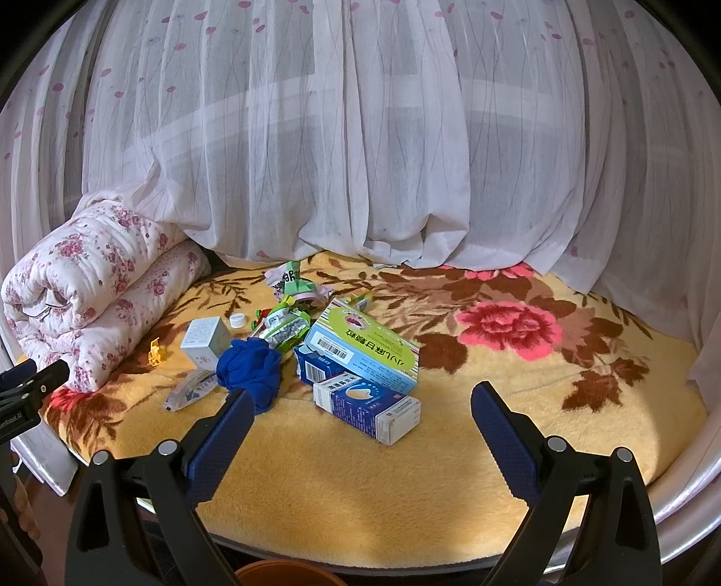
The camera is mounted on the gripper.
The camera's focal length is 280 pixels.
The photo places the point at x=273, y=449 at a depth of twenty-five centimetres.
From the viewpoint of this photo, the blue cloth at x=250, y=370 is thirty centimetres away.
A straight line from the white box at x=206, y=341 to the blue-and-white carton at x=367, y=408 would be twenty-six centimetres long.
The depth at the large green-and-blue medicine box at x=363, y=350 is thirty-two centimetres.
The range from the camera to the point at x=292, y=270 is forty-two centimetres.
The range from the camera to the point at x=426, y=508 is nineteen centimetres.
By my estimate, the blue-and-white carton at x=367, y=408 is twenty-six centimetres from the camera.
